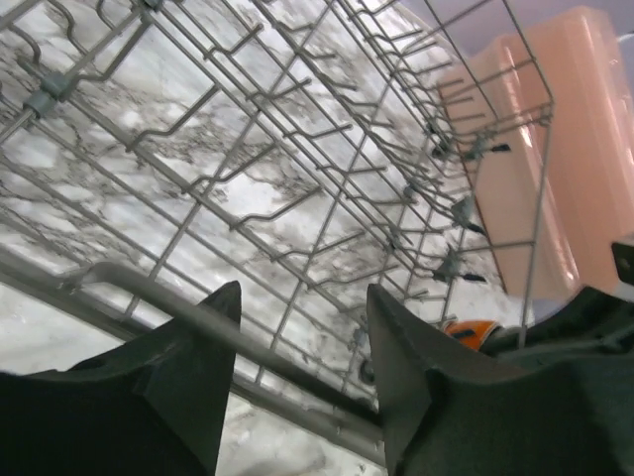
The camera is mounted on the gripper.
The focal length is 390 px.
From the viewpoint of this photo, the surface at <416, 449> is 66 mm away.
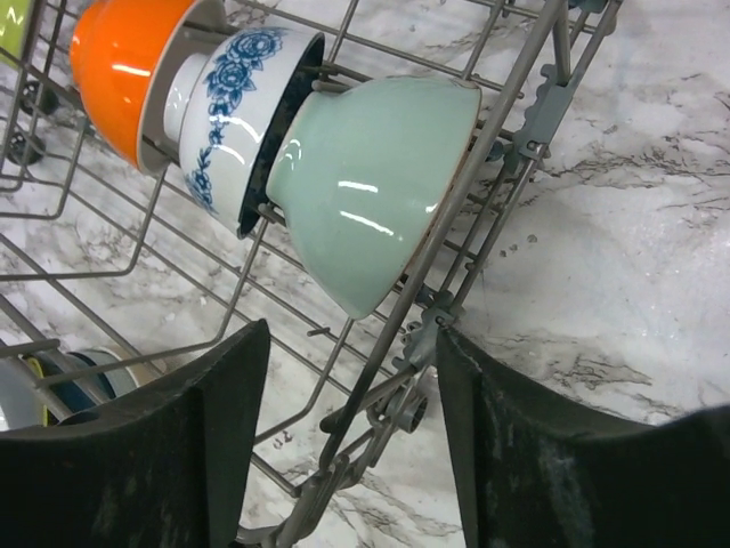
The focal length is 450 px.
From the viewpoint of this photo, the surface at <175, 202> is 390 mm away.
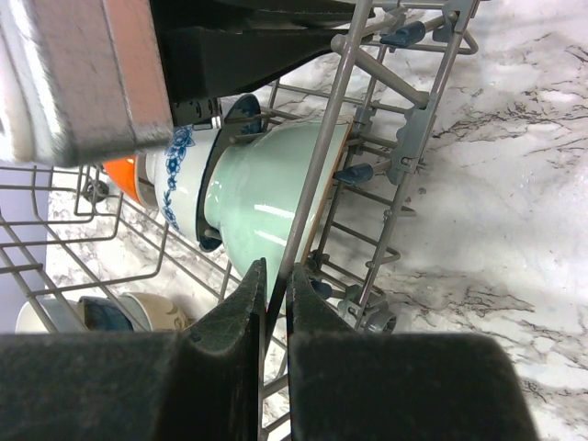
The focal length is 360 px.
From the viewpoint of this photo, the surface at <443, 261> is 250 mm away.
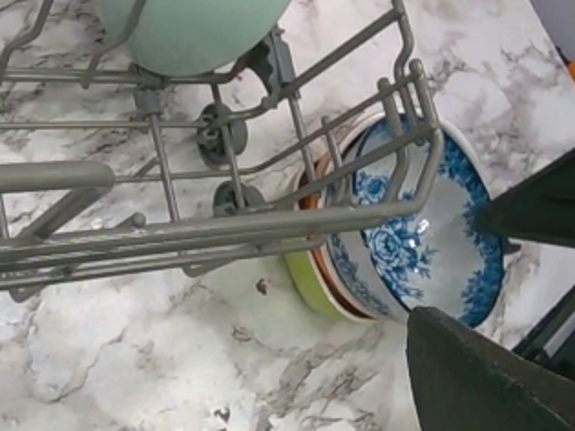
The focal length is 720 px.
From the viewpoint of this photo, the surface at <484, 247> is 401 mm away.
